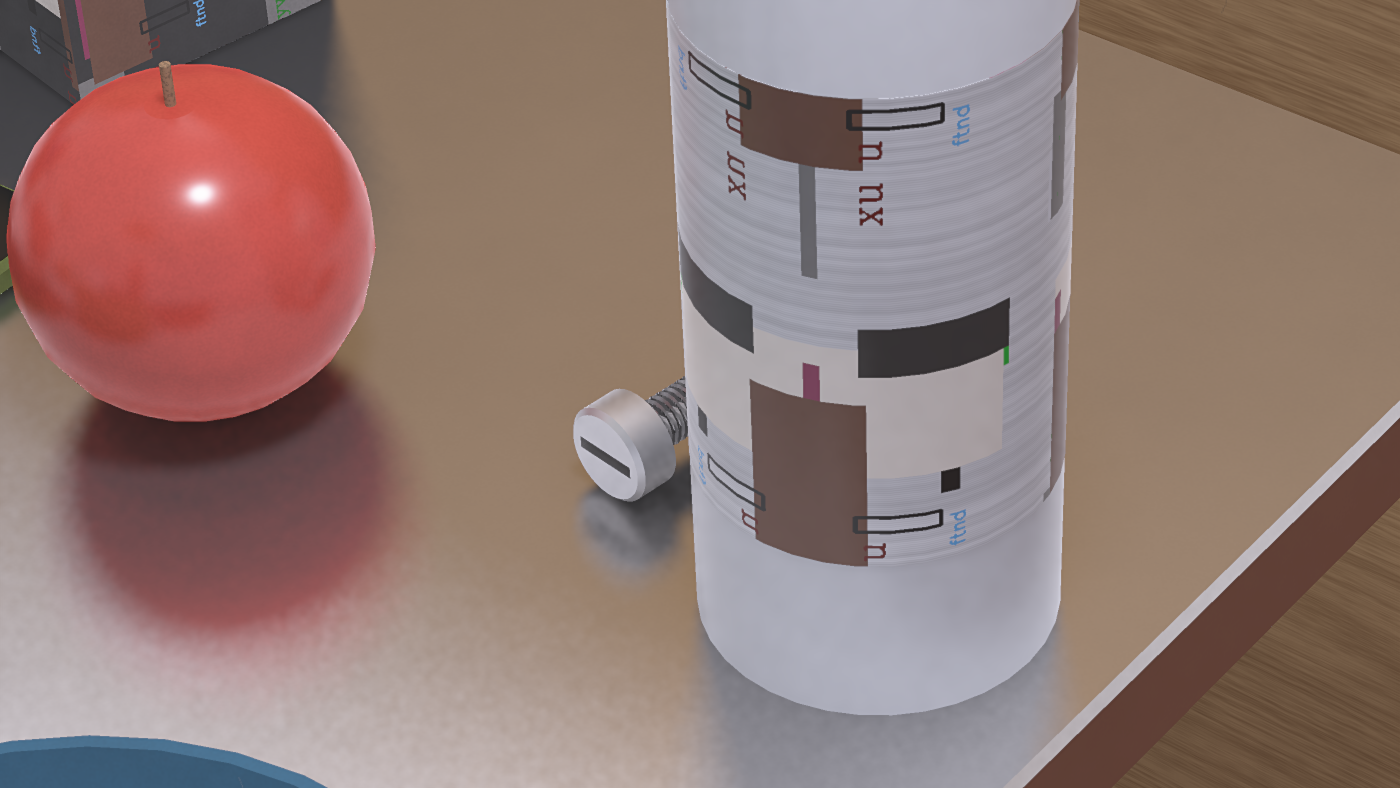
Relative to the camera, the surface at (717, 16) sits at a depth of 65.9 cm.
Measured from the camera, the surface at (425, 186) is 89.8 cm away.
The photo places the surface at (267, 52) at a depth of 94.6 cm.
